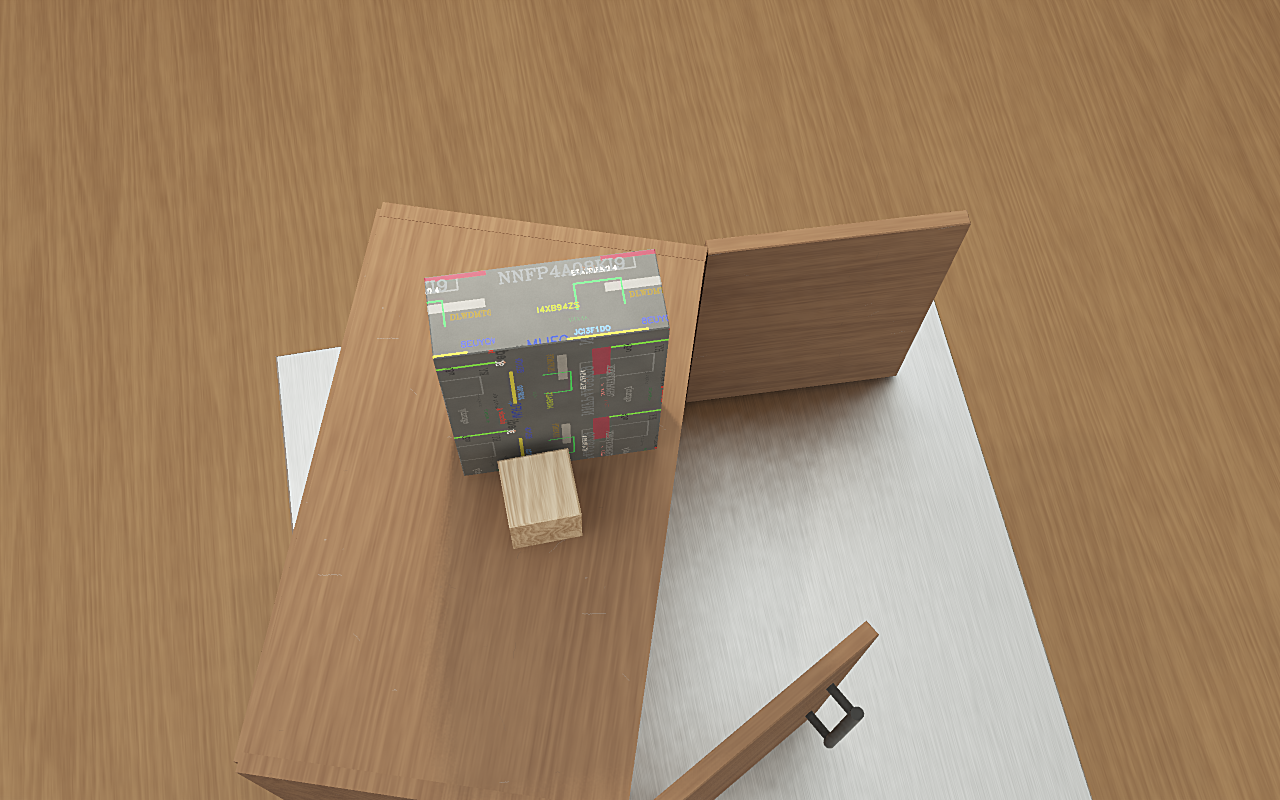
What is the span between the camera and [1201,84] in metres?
2.526

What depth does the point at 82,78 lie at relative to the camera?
245.9 cm

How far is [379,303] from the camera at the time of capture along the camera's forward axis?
42.17 inches

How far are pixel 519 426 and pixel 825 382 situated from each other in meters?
0.528

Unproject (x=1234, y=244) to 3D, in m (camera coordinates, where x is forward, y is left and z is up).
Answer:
(2.385, -1.072, 0.280)

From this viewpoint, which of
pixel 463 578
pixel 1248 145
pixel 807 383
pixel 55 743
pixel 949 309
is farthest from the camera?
pixel 1248 145

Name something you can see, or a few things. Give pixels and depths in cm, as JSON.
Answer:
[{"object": "cube", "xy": [540, 498], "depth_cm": 95.3}]

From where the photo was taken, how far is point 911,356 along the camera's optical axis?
1.413 metres

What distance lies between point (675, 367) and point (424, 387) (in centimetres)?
19.9

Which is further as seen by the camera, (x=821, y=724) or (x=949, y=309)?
(x=949, y=309)

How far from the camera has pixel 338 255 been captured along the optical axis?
232.4cm

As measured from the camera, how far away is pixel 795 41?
2.540 m

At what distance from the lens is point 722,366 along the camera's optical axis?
1.311 meters

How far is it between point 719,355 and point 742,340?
0.034 meters

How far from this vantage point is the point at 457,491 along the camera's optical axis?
1.009 meters

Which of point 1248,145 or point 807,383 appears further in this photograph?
point 1248,145

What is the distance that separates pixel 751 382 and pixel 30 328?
1460 millimetres

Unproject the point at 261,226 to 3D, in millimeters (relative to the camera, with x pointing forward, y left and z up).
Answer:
(2343, 670, 307)
